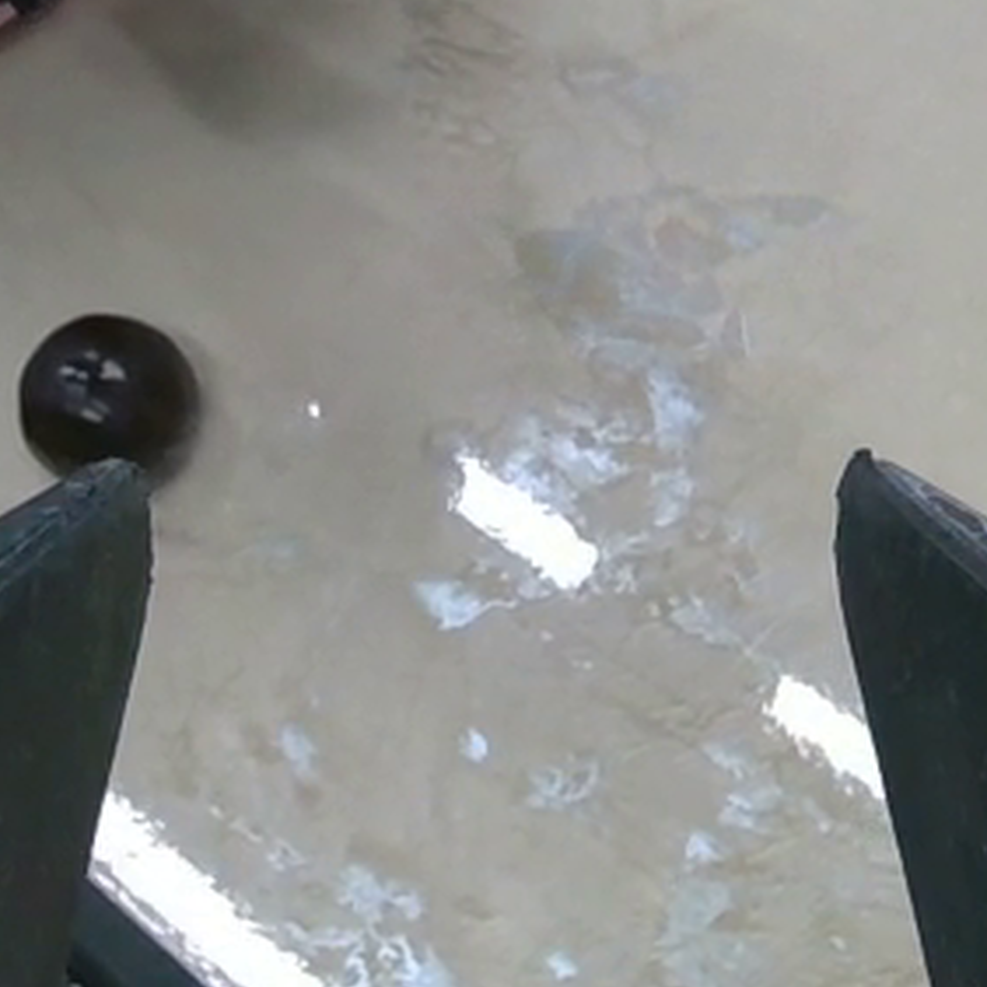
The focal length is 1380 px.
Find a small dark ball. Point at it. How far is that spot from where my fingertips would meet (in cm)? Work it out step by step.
Where the fingertips would meet: at (487, 488), depth ≈ 14.9 cm
Small dark ball: at (110, 390), depth ≈ 46.6 cm
Ahead = object depth − fingertip depth = 46.6 − 14.9 = 31.7 cm
Right of the fingertips ≈ -13.1 cm
Down from the fingertips ≈ 0.5 cm
Straight-line distance = √(ahead² + right² + down²) = √(31.7² + (-13.1)² + 0.5²) = 34.3 cm
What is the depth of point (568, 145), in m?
0.538
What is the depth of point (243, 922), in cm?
43.2
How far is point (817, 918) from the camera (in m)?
0.404
